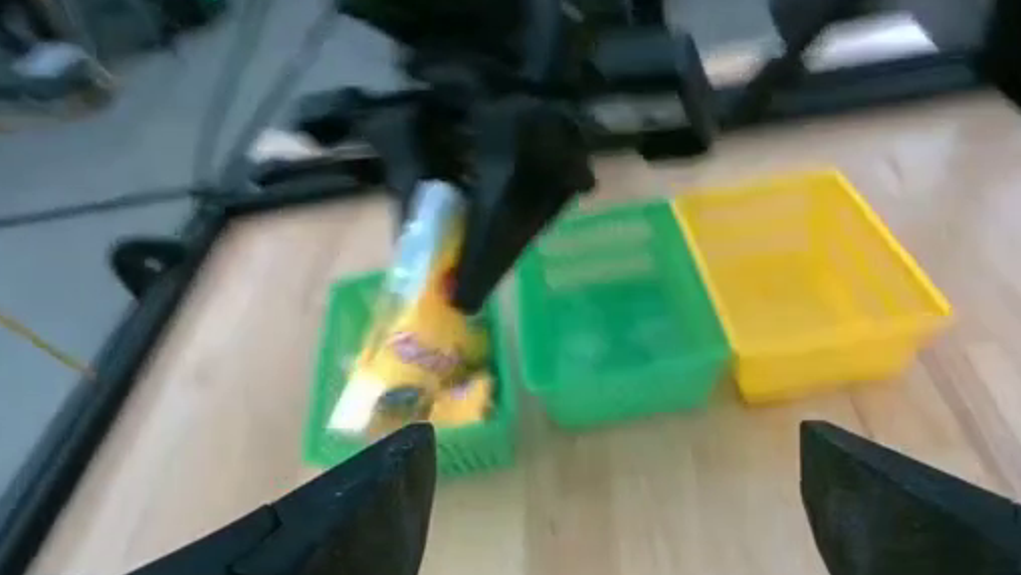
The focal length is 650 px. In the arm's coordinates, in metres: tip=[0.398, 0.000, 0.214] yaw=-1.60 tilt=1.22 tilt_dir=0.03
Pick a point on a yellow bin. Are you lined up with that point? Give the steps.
Yellow bin: at (831, 304)
Going straight down, the gripper lands: below the picture
Offset right in the picture ~ 0.140 m
Offset up in the picture ~ 0.265 m
Picture right, in the arm's axes = (cos(yaw), sin(yaw)) = (cos(-1.60), sin(-1.60)) = (-0.029, -1.000)
Picture up, in the arm's axes = (-sin(yaw), cos(yaw)) = (1.000, -0.029)
Move = offset right * picture right + offset up * picture up = 0.140 * (-0.029, -1.000) + 0.265 * (1.000, -0.029) = (0.261, -0.148) m
Target = tip + move = (0.398, 0.000) + (0.261, -0.148) = (0.659, -0.148) m
Length of the move = sqrt(0.261**2 + (-0.148)**2) = 0.300 m
Lined up (within 0.02 m)? 0.300 >= 0.02, so no
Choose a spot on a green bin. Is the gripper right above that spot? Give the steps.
Green bin: at (620, 272)
Going straight down, the gripper lands: below the picture
Offset right in the picture ~ 0.006 m
Offset up in the picture ~ 0.316 m
Picture right, in the arm's axes = (cos(yaw), sin(yaw)) = (cos(-1.60), sin(-1.60)) = (-0.029, -1.000)
Picture up, in the arm's axes = (-sin(yaw), cos(yaw)) = (1.000, -0.029)
Move = offset right * picture right + offset up * picture up = 0.006 * (-0.029, -1.000) + 0.316 * (1.000, -0.029) = (0.316, -0.015) m
Target = tip + move = (0.398, 0.000) + (0.316, -0.015) = (0.714, -0.015) m
Length of the move = sqrt(0.316**2 + (-0.015)**2) = 0.316 m
Lined up (within 0.02 m)? 0.316 >= 0.02, so no
